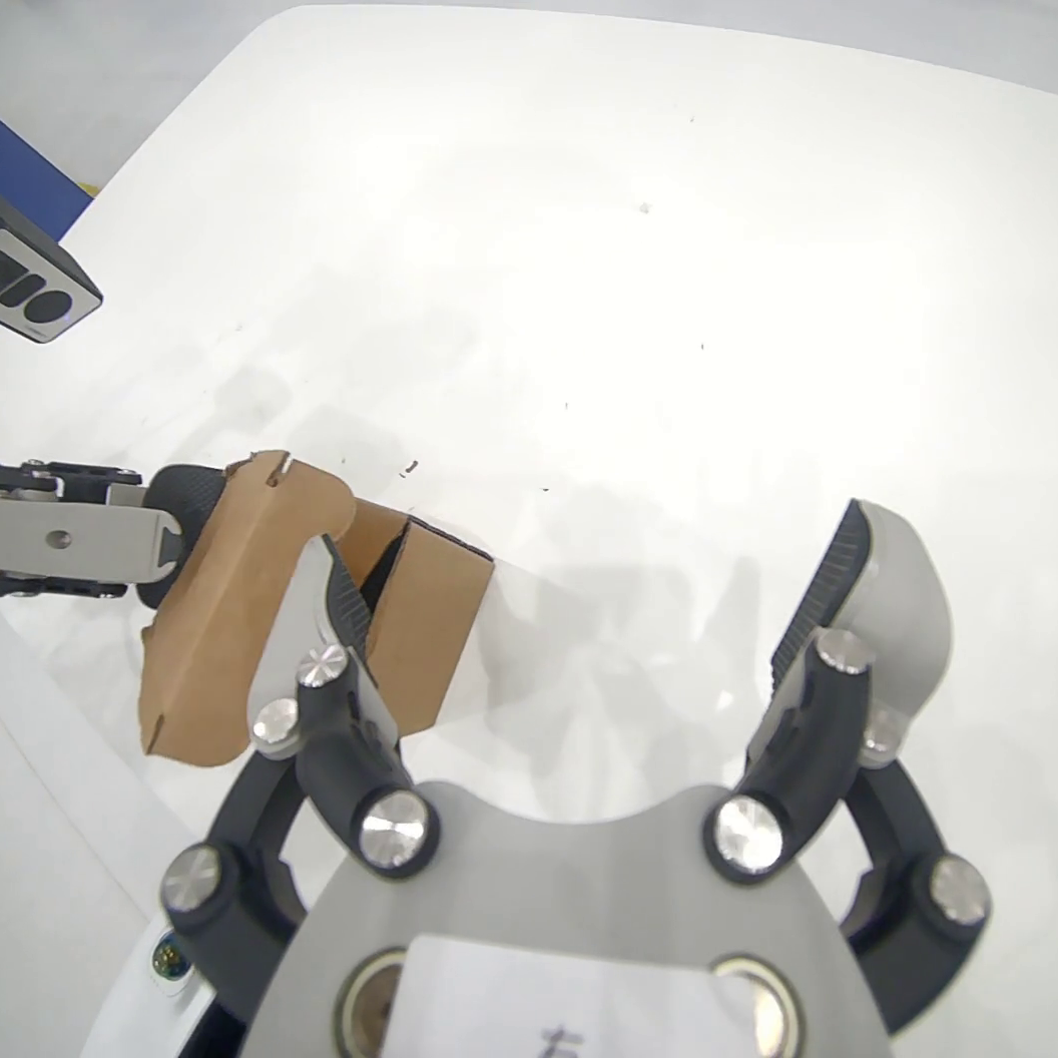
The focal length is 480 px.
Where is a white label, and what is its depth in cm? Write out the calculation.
Location: (464, 997)
Endpoints: (396, 996), (752, 996)
Apparent span = 752 - 396 = 356 px
Real span ~ 3.4 cm
Depth = focal length * real span / apparent span = 480 * 3.4 / 356 = 4.6 cm
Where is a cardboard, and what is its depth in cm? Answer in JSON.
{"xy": [415, 618], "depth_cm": 18.6}
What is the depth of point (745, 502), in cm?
22.0
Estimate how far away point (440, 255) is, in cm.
30.2
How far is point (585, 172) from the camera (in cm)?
30.4
